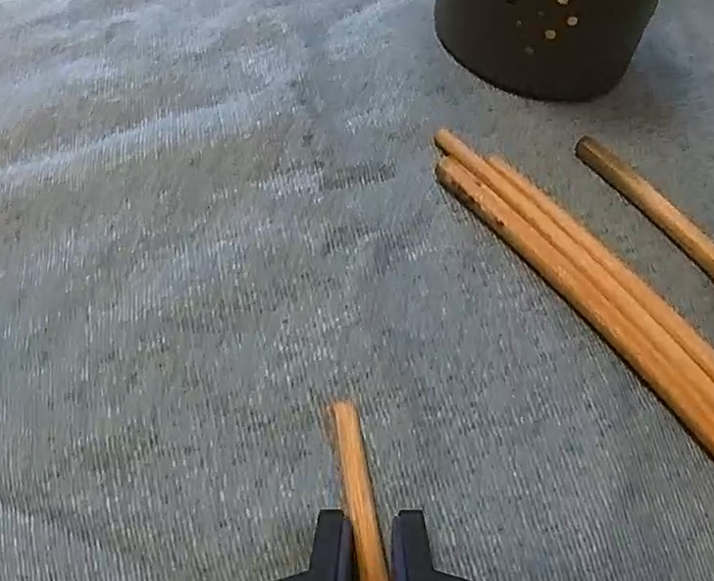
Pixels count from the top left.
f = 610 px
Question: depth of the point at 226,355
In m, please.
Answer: Roughly 0.145 m.

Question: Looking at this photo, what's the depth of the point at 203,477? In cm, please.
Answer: Its depth is about 12.9 cm.

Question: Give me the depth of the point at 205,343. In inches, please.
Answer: Depth: 5.8 in.

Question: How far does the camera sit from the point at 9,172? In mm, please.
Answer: It's about 179 mm away.

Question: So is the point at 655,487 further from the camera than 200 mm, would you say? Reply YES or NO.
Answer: NO

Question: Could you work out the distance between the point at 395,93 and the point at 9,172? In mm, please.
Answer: Around 132 mm.

